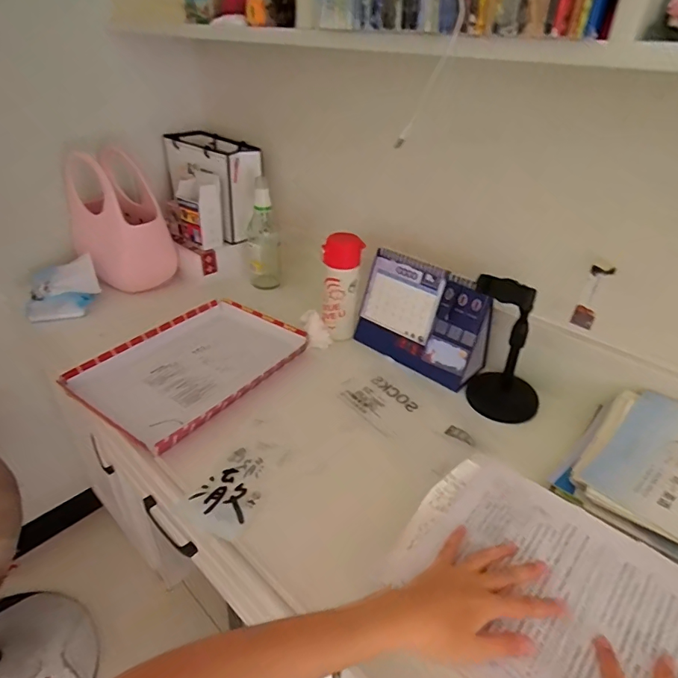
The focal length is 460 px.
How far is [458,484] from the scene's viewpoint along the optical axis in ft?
1.758

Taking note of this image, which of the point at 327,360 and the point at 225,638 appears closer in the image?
the point at 225,638

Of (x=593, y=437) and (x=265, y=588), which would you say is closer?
(x=265, y=588)

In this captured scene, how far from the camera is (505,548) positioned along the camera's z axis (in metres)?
0.470

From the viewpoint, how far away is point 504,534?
48.6cm

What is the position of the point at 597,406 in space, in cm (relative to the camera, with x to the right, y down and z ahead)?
(38.1, 9.9, 67.5)

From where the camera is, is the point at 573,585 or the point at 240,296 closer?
the point at 573,585

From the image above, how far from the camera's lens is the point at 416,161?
93.4 cm

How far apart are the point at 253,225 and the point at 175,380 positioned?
1.245 ft

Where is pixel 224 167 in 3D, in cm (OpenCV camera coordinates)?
(-23.1, -34.6, 92.5)

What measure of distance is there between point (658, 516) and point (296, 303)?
770 mm

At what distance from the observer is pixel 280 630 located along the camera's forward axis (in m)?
0.363

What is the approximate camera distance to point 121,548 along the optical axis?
4.141 ft

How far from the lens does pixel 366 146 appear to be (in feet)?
3.031

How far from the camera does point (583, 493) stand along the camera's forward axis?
0.543 meters

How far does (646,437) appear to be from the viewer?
1.954 feet

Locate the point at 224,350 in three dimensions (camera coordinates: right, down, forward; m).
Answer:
(-0.204, 0.021, 0.818)

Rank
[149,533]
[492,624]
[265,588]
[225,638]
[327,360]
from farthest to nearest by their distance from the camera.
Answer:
[149,533], [327,360], [265,588], [492,624], [225,638]

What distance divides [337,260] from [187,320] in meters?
0.315

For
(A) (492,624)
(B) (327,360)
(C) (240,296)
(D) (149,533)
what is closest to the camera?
(A) (492,624)

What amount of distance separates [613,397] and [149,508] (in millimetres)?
699

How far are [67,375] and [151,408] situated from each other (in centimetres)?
14.1

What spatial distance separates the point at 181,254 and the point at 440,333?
59.2cm
